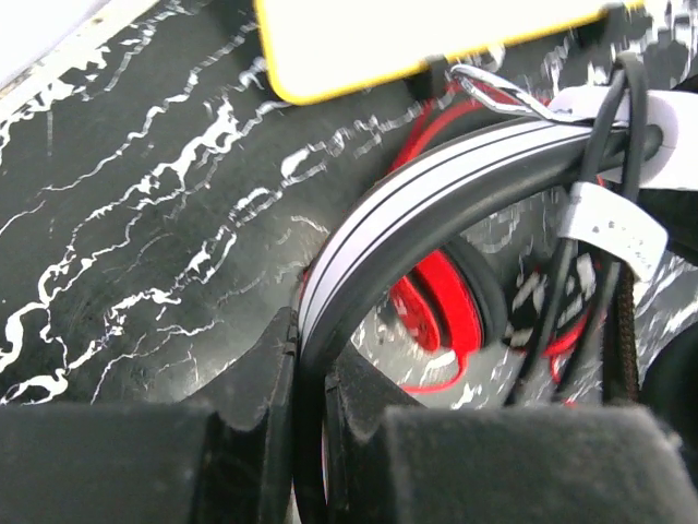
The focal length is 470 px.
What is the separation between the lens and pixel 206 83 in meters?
0.338

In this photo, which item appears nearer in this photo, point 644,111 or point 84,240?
point 644,111

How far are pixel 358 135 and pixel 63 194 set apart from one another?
21.9 centimetres

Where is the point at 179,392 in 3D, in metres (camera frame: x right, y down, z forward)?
(-0.128, 0.098, 0.345)

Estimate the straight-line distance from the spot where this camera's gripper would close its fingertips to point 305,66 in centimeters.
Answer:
21.8

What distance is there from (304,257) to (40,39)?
0.781 ft

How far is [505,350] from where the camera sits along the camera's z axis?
40.1cm

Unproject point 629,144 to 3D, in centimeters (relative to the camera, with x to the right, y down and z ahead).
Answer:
(5.6, -2.3, 9.8)

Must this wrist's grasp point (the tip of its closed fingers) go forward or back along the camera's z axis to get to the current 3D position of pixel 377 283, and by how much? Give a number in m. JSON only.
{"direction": "back", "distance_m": 0.048}

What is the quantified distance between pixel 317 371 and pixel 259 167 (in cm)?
27.3

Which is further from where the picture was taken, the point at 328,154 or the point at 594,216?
the point at 328,154

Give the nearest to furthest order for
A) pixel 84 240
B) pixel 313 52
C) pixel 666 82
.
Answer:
pixel 313 52 < pixel 84 240 < pixel 666 82

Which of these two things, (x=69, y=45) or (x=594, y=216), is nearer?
(x=594, y=216)

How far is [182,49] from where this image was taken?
33.3 centimetres

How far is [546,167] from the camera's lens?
0.098 m

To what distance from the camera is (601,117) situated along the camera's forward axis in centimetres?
9.9

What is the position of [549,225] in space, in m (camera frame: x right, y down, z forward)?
(0.166, -0.030, 0.404)

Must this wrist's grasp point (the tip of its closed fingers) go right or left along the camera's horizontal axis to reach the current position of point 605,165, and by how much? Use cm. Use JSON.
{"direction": "right", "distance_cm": 6.5}

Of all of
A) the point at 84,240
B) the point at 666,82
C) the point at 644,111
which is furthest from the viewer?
the point at 666,82

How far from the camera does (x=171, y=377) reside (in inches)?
13.53

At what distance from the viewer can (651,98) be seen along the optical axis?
0.339 feet

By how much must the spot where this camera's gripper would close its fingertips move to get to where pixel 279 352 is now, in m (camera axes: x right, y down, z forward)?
(-0.003, 0.001, -0.045)

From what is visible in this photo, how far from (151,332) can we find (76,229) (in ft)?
0.297

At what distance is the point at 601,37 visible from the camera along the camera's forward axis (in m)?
0.398

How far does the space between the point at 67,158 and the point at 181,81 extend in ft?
0.323

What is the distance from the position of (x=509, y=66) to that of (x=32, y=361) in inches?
16.90

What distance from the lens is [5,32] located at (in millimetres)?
291
